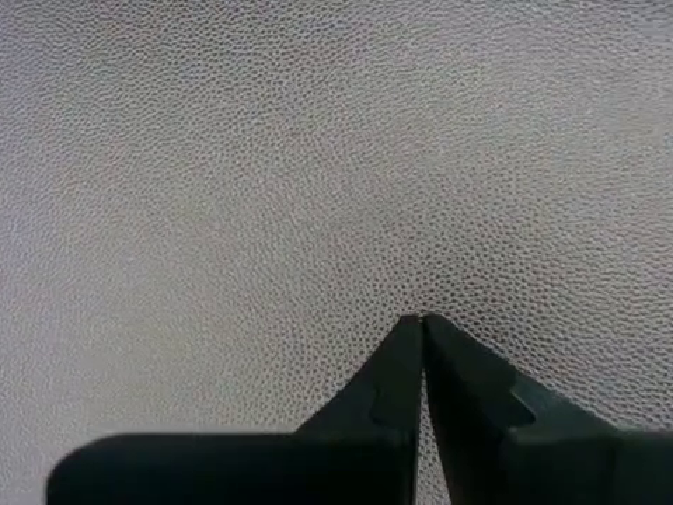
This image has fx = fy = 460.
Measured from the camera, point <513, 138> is 10.1 centimeters away.
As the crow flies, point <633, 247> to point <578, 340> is 2.4 centimeters.
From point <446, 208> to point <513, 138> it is 2.2 centimeters.
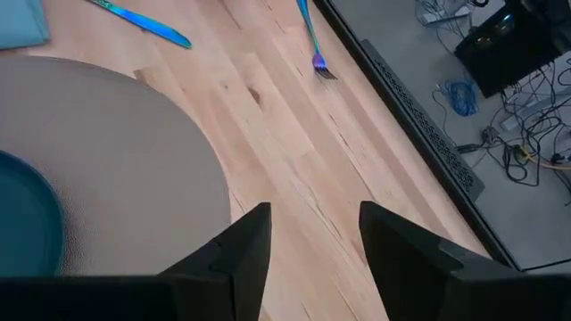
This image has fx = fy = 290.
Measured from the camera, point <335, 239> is 38.3 centimeters away.
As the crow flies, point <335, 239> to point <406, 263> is 32.2 centimeters.
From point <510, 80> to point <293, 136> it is 241.8 centimeters.
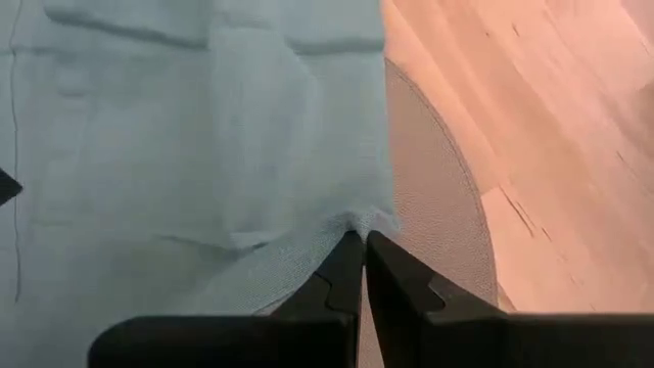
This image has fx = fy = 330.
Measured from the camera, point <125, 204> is 18.0 centimeters away.
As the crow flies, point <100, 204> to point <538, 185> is 25.7 centimeters.
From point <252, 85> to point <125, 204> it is 9.6 centimeters.
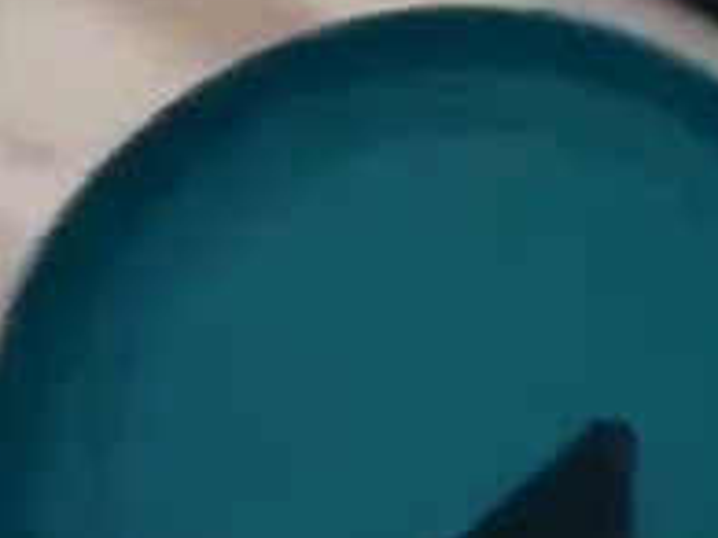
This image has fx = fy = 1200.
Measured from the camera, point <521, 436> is 27.0 centimeters away.
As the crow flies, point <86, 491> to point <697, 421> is 13.4 centimeters.
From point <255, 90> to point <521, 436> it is 10.0 centimeters.
